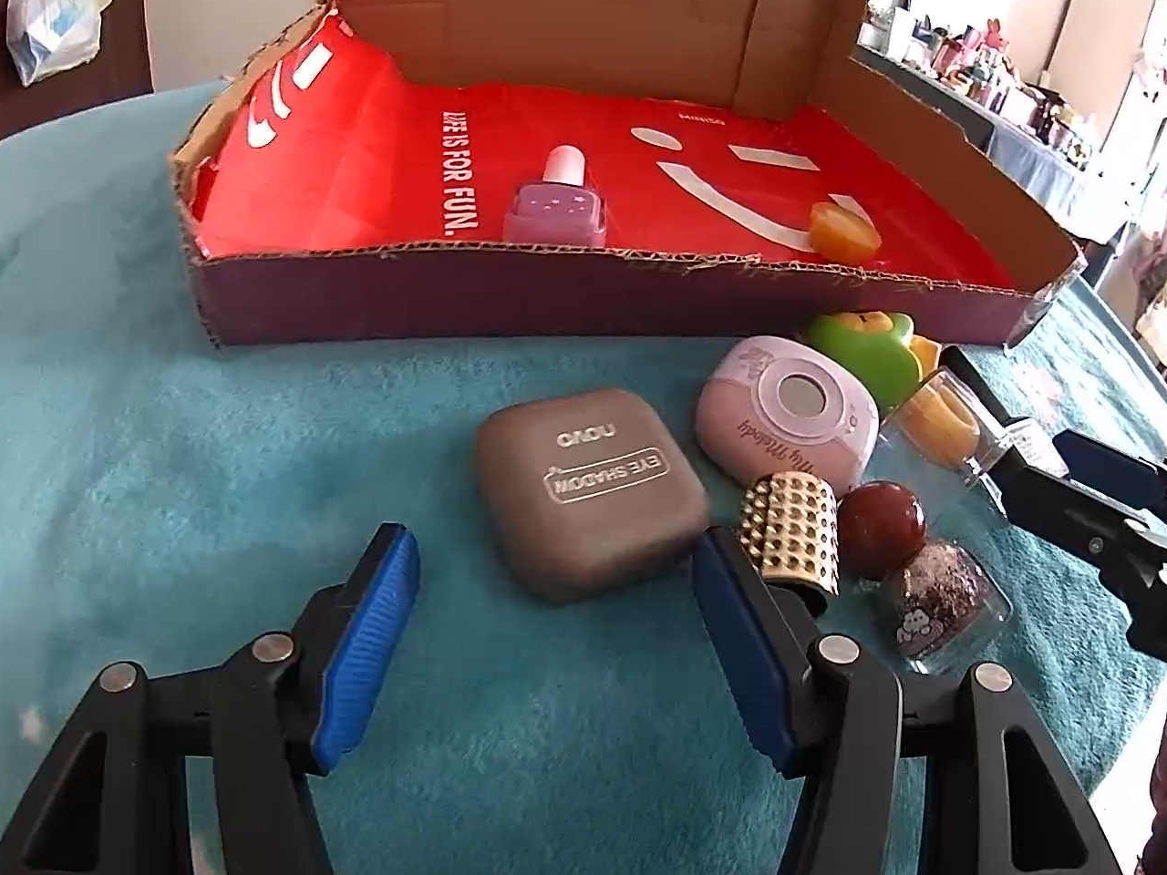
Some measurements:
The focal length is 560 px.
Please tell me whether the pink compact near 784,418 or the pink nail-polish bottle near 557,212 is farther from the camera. The pink nail-polish bottle.
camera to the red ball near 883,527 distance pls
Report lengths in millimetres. 121 millimetres.
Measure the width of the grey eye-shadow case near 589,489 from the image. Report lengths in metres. 0.046 metres.
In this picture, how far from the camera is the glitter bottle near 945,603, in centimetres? 10.3 centimetres.
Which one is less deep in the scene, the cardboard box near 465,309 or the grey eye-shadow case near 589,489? The grey eye-shadow case.
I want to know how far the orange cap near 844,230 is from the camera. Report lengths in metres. 0.228 metres.
